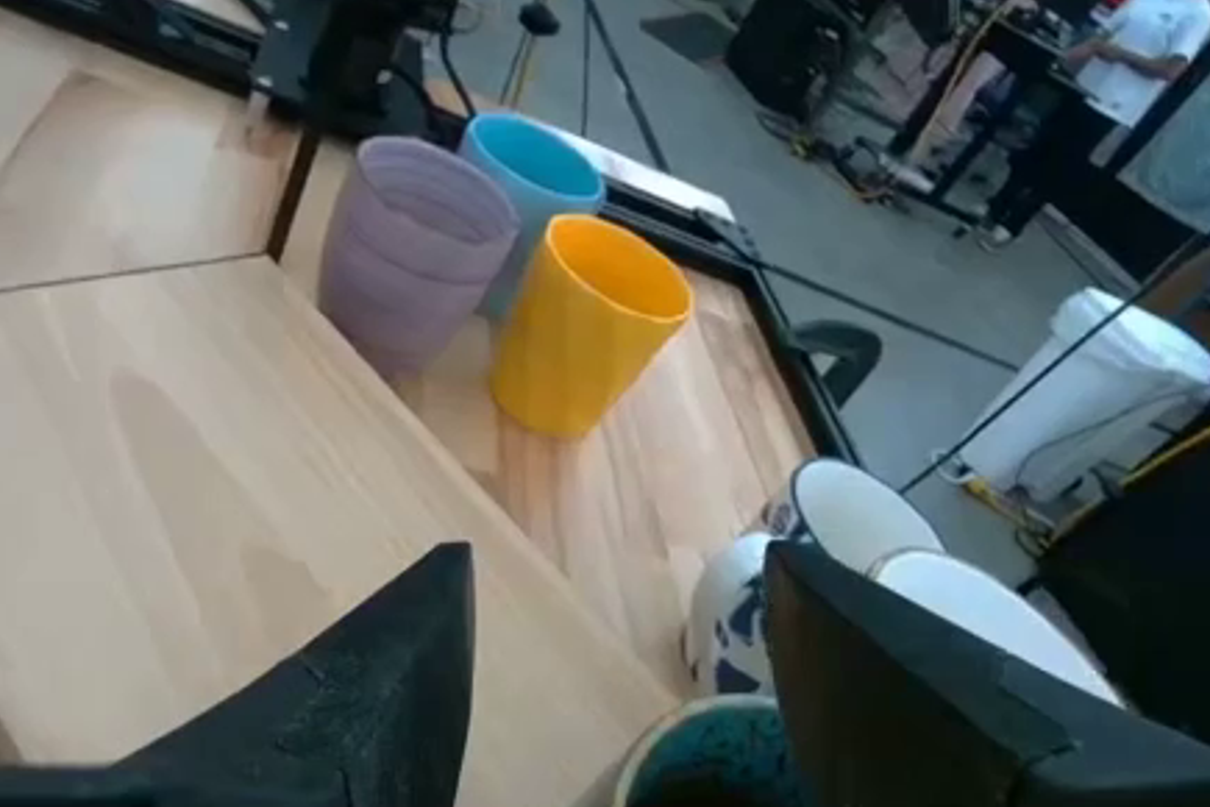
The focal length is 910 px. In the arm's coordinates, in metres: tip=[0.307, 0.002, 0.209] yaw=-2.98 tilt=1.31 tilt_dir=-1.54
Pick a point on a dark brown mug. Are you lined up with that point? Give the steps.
Dark brown mug: pixel (732, 800)
Spot straight below the gripper: below the picture
Error right in the picture ≈ 0.085 m
Error up in the picture ≈ 0.043 m
Picture right, in the arm's axes = (cos(yaw), sin(yaw)) = (cos(-2.98), sin(-2.98)) = (-0.987, -0.161)
Picture up, in the arm's axes = (-sin(yaw), cos(yaw)) = (0.161, -0.987)
Move = error right × picture right + error up × picture up = 0.085 × (-0.987, -0.161) + 0.043 × (0.161, -0.987) = (-0.077, -0.056) m
Goal = tip + move = (0.307, 0.002) + (-0.077, -0.056) = (0.230, -0.054) m
Length of the move = √((-0.077)² + (-0.056)²) = 0.095 m
Lined up (within 0.02 m)? 0.095 ≥ 0.02, so no
